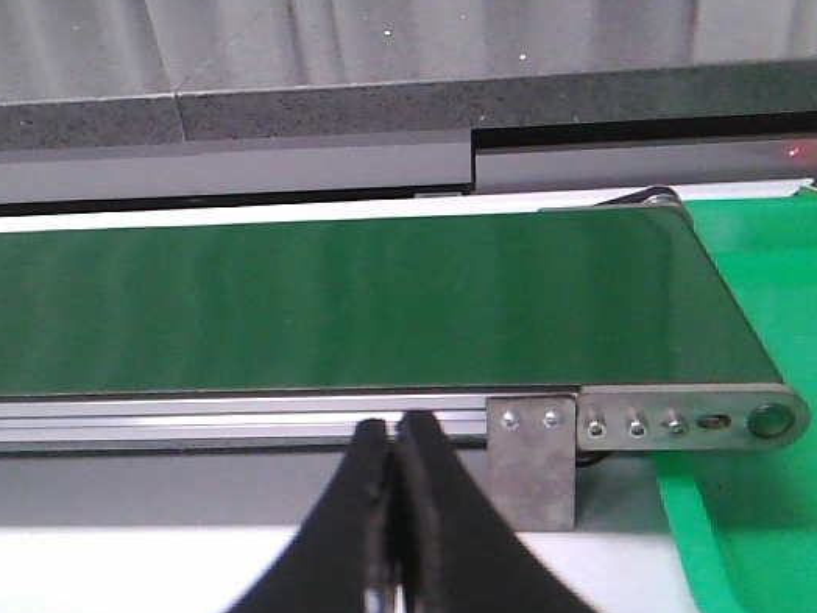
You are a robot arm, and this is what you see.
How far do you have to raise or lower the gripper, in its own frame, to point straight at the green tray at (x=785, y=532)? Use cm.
13.6 centimetres down

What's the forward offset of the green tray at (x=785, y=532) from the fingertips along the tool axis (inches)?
~6.0 inches

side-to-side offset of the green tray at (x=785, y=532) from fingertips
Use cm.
15.2 centimetres right

